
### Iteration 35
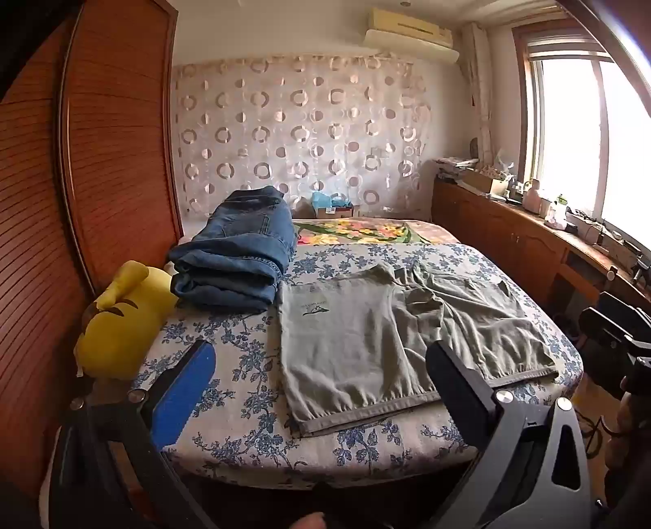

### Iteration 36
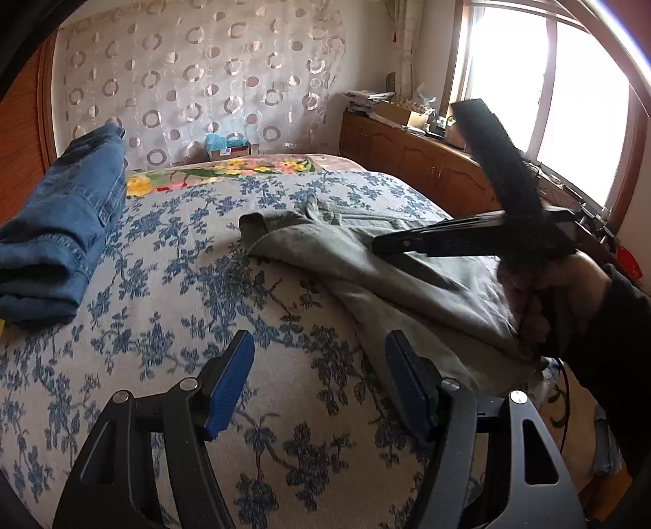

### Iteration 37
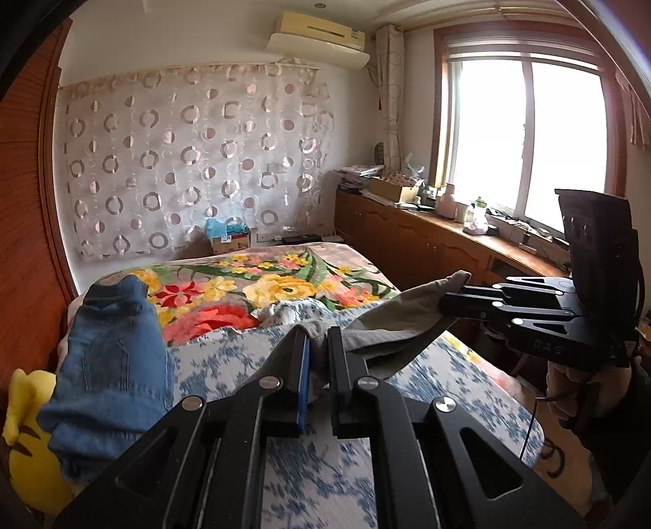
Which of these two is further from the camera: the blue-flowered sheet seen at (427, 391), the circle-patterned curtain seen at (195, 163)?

The circle-patterned curtain

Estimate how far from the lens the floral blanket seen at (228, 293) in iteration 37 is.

About 975 mm

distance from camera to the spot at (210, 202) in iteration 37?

About 1728 mm

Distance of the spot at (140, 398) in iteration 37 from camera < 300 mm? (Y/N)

Y

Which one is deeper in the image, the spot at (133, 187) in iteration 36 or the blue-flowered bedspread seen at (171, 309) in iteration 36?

The spot at (133, 187) in iteration 36

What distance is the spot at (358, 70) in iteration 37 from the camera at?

About 1678 mm

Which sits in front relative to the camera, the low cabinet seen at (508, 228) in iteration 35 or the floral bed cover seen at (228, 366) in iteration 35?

The floral bed cover

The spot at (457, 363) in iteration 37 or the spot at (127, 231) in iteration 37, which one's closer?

The spot at (457, 363) in iteration 37

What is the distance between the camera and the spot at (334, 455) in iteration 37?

About 244 mm

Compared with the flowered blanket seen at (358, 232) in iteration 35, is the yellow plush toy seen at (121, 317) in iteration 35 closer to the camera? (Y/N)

Y

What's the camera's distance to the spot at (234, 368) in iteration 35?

About 268 mm

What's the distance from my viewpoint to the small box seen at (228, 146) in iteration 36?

About 1580 mm

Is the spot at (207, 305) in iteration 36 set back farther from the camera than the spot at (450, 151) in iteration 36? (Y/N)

N

